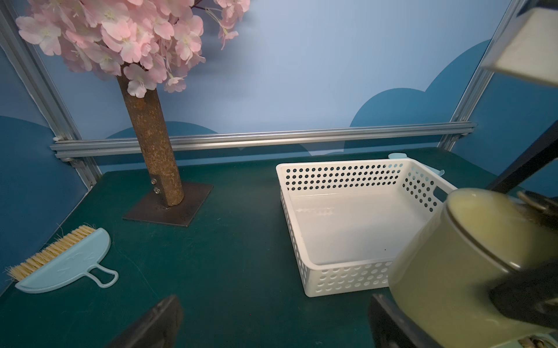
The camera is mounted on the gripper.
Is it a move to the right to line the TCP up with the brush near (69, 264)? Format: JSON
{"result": false}

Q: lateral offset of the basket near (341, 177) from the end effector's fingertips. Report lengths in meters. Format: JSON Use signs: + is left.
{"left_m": -0.16}

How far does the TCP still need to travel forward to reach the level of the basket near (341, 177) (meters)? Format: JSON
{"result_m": 0.36}

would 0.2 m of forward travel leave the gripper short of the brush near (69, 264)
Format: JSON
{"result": false}

